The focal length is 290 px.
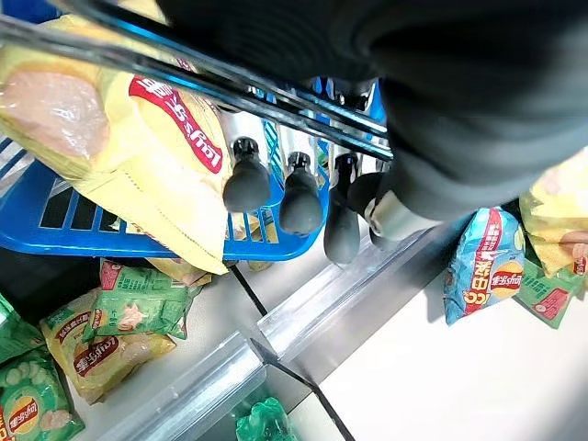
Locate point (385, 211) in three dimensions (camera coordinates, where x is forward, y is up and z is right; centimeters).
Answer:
(9.5, 0.8, 2.9)

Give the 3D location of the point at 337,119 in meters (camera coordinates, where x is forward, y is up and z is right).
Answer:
(0.099, 0.040, 0.013)

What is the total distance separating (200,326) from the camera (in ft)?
1.811

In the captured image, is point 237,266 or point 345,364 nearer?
point 345,364

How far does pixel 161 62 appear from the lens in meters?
0.080

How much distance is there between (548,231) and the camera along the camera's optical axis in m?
0.430

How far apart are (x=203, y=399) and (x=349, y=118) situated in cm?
24.9

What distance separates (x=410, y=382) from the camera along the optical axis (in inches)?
18.41

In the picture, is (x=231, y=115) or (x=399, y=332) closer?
(x=231, y=115)

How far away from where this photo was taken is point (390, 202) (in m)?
0.090

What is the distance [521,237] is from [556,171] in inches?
4.82

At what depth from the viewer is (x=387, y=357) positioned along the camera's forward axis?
19.42 inches

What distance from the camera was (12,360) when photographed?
1.554ft

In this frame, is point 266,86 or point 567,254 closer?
point 266,86

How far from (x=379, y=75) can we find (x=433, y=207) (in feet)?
0.118

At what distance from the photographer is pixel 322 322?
287 millimetres

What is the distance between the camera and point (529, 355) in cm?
46.3

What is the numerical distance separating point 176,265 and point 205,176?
0.275m

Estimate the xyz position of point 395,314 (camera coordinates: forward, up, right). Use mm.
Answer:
(533, -146, 179)

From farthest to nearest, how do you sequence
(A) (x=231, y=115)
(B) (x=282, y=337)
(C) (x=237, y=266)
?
(C) (x=237, y=266) > (B) (x=282, y=337) > (A) (x=231, y=115)

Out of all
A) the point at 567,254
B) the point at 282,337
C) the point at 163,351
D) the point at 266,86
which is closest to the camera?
the point at 266,86

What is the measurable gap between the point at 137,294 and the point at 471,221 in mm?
546

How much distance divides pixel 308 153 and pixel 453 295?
1.431 ft
